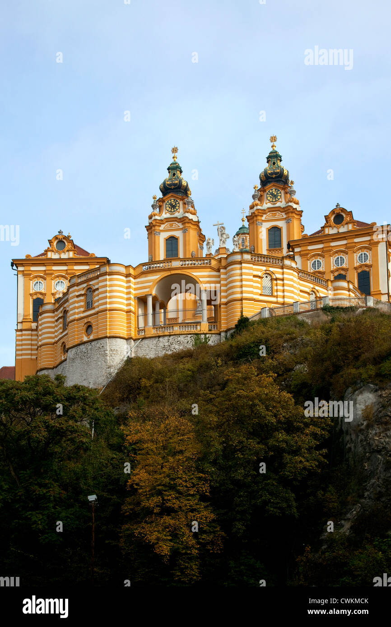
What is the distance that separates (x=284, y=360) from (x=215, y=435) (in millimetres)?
10781

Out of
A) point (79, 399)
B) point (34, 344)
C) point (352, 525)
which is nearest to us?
point (352, 525)

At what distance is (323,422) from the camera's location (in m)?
40.4

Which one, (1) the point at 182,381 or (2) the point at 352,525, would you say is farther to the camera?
(1) the point at 182,381

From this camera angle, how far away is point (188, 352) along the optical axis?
57.4m

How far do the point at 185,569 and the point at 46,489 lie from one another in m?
7.78

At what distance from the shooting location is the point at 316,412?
137 ft

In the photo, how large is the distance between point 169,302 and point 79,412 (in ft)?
101

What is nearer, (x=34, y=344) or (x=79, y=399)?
(x=79, y=399)

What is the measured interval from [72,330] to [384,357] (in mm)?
27818

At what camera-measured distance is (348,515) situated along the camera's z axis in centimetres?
3688

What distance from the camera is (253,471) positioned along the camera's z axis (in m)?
38.3

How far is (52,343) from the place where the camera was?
68.8 meters

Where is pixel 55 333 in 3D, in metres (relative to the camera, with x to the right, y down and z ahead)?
(-10.81, 1.51, 68.81)

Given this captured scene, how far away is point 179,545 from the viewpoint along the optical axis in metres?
36.7

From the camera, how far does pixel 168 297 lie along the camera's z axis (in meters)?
64.7

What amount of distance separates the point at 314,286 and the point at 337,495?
28.0 m

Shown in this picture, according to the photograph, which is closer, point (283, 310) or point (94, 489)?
point (94, 489)

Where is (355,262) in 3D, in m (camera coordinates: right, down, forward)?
(13.96, -4.44, 78.06)

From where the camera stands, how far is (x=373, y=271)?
7725 cm

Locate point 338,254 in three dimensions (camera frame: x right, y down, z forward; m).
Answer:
(12.70, -5.22, 79.06)

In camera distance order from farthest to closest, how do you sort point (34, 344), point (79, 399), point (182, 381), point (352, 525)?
1. point (34, 344)
2. point (182, 381)
3. point (79, 399)
4. point (352, 525)

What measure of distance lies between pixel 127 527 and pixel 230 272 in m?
25.3
